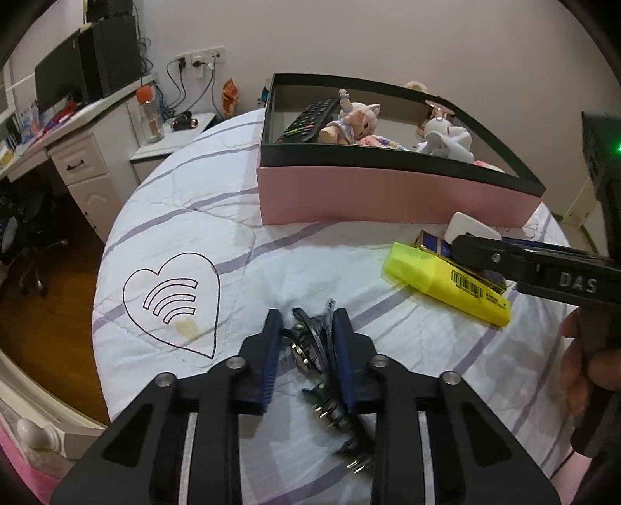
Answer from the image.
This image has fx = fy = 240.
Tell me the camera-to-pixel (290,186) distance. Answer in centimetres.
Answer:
13.8
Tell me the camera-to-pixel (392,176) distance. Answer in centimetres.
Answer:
13.7
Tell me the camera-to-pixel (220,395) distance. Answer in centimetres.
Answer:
6.1
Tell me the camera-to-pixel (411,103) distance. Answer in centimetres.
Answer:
28.8
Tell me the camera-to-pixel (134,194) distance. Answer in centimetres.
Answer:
17.8
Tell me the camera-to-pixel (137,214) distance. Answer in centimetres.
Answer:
15.8
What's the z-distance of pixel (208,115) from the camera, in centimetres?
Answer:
94.4
